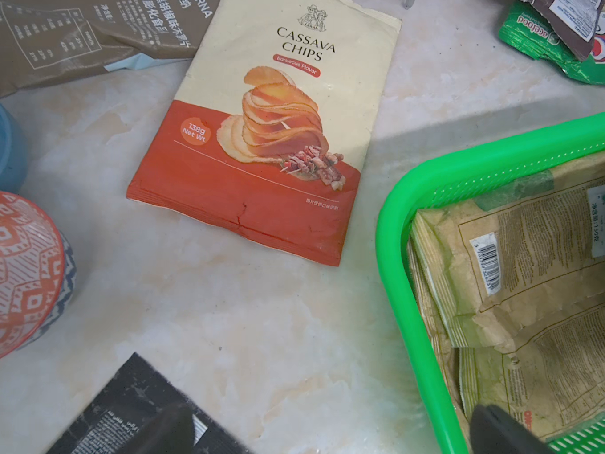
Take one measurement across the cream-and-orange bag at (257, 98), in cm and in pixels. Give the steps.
True size ≈ 18.7 cm
Edges: (187, 74), (369, 137)
Size in the image = √((369 − 187)² + (137 − 74)²) = 193 px
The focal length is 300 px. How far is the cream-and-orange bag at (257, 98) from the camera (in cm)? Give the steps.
Depth = focal length × true size ÷ size in the image = 300 × 18.7 ÷ 193 = 29.1 cm
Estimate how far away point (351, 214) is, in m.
0.297
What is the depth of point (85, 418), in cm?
22.8
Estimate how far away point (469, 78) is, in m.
0.354
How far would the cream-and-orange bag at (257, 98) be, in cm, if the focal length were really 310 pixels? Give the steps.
Depth = focal length × true size ÷ size in the image = 310 × 18.7 ÷ 193 = 30.0 cm
